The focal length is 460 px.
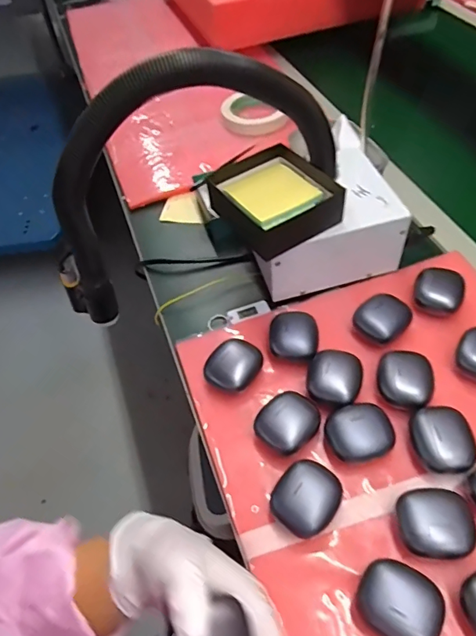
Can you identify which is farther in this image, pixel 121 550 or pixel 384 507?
pixel 384 507

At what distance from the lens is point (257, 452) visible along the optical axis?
415mm

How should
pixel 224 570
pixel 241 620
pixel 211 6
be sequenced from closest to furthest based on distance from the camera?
pixel 241 620 < pixel 224 570 < pixel 211 6

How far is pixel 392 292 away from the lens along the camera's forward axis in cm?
51.1

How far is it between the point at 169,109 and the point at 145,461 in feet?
2.963

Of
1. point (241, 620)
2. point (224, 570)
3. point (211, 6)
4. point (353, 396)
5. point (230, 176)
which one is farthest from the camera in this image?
point (211, 6)

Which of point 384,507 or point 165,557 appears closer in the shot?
point 165,557

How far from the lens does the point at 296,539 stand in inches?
14.67

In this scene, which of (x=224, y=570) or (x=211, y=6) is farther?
(x=211, y=6)

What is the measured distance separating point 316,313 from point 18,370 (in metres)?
1.194

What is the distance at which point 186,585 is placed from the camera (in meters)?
0.244

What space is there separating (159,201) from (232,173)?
208 mm

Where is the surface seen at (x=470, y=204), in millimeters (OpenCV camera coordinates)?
(511, -250, 1016)

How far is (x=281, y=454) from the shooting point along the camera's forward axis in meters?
0.407

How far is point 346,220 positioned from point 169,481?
99.3 centimetres

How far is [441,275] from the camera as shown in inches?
19.35

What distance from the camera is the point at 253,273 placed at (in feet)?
1.892

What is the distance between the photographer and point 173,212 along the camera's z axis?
649mm

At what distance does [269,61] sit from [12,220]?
1078 mm

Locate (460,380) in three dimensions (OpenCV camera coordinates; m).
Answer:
(0.216, 0.061, 0.449)

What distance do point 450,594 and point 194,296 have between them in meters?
0.383

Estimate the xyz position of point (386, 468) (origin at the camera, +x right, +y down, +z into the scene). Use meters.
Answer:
(0.129, 0.130, 0.401)

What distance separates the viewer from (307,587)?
353 millimetres
